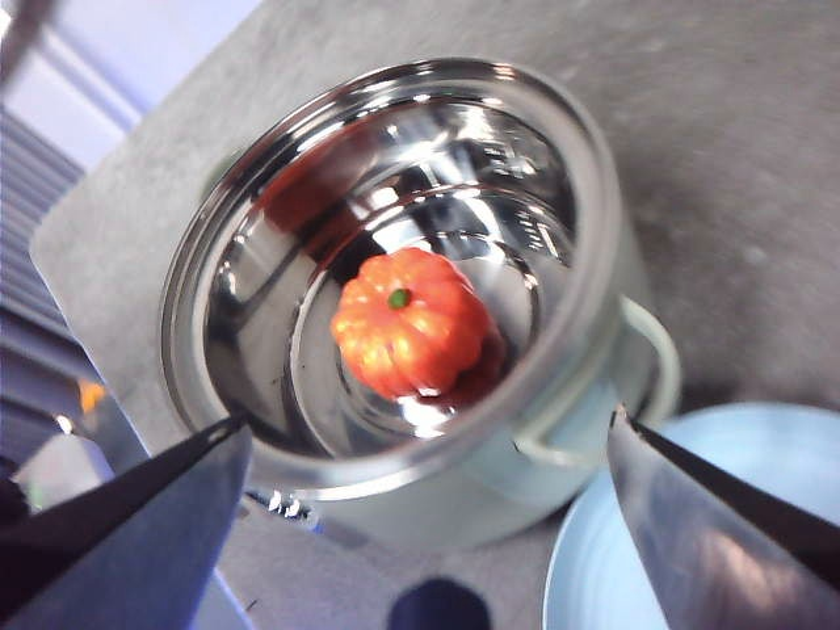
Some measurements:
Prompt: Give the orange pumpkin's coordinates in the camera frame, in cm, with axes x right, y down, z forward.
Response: (-1.1, 0.4, 28.9)

